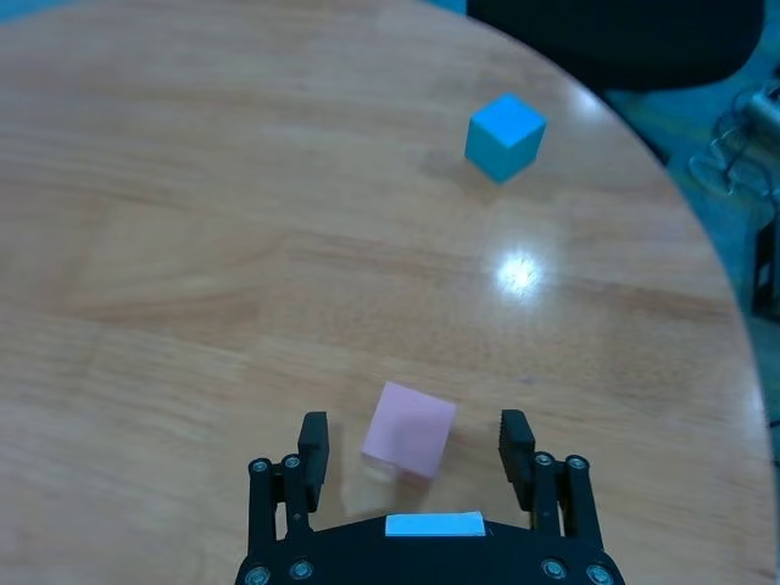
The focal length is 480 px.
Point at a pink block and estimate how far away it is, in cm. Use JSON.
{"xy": [411, 427], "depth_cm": 18.4}
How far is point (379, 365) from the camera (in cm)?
22.8
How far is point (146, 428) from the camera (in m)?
0.217
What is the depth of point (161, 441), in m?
0.214
